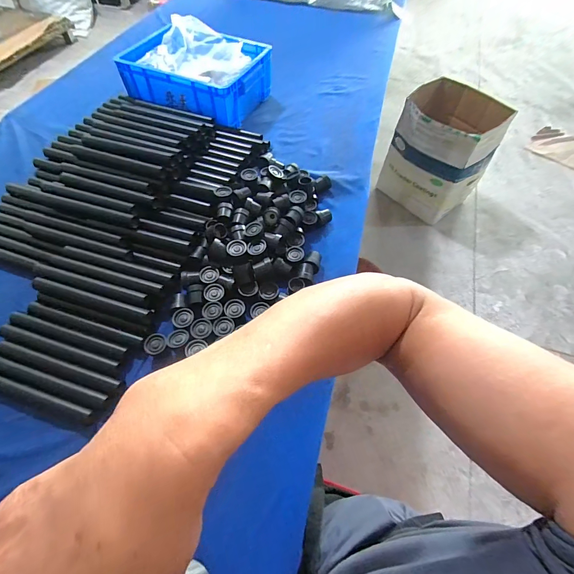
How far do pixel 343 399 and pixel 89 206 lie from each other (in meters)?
0.976

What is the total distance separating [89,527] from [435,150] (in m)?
1.515

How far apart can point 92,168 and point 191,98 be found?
304mm

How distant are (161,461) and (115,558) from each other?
3.4 cm

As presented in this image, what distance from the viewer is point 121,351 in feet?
1.679

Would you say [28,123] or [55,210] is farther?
[28,123]

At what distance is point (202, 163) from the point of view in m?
0.713

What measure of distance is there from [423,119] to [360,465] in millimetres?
1320

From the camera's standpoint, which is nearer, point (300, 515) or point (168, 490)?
point (168, 490)

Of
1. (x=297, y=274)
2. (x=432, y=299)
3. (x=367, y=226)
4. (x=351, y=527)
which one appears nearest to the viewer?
(x=432, y=299)

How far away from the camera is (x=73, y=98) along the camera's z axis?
913mm

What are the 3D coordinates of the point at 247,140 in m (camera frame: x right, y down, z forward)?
(-0.095, -0.355, 0.770)

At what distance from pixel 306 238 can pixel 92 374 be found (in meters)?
0.444

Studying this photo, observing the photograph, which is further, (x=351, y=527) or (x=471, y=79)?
(x=471, y=79)

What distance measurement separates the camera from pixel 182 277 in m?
0.579

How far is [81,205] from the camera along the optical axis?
631mm

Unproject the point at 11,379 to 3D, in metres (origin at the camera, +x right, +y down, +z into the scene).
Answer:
(-0.433, 0.145, 0.500)

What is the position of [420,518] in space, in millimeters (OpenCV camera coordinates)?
(196, 339, 466)

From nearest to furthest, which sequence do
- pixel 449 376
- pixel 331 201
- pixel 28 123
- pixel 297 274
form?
pixel 449 376
pixel 297 274
pixel 331 201
pixel 28 123

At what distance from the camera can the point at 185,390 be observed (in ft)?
0.500

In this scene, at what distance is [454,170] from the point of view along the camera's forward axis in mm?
1311

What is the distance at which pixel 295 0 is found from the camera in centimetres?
127.4

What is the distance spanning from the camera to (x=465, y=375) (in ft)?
0.663
